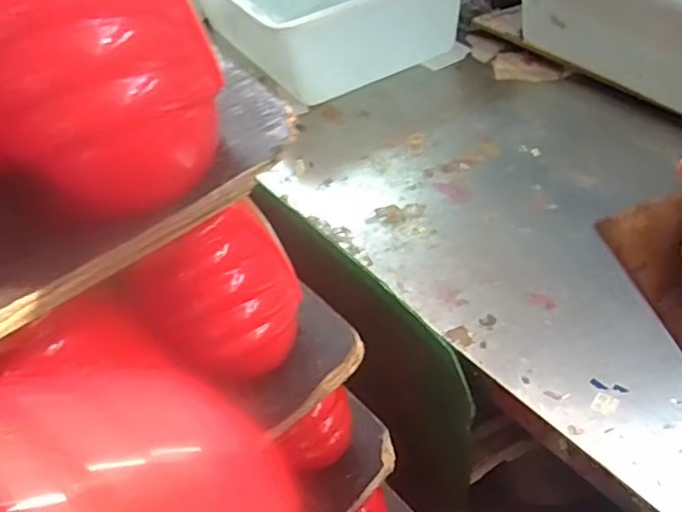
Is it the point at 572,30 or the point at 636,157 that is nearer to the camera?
the point at 636,157

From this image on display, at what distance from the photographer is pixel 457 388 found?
0.653 meters

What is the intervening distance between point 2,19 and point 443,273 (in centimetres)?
58.0

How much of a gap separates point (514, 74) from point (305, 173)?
436 mm

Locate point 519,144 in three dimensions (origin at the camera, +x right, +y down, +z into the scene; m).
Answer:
(0.272, -0.166, 0.911)

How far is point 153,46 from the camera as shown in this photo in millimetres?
258

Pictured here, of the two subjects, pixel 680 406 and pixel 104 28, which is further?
pixel 680 406

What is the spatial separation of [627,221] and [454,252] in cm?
50.4

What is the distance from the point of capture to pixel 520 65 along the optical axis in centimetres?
111.4

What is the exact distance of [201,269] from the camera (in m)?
0.373

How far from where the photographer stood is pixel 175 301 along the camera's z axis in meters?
0.371

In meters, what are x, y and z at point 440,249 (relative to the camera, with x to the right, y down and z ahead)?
(0.133, -0.008, 0.792)

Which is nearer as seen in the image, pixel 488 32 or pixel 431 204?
pixel 431 204

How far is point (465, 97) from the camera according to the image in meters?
1.084

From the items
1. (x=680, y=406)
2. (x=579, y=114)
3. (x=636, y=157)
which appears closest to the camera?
(x=680, y=406)

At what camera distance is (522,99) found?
1.033m

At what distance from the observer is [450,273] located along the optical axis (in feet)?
2.472

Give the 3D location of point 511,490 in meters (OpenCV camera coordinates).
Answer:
(0.226, 0.312, 0.746)

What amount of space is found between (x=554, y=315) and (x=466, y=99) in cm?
53.5

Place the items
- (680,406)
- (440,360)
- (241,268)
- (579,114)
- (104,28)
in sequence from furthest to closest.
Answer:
(579,114) → (440,360) → (680,406) → (241,268) → (104,28)

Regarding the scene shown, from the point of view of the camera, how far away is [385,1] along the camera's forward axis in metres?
1.040

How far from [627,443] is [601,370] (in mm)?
94

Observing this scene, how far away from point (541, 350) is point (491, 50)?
73.2 cm
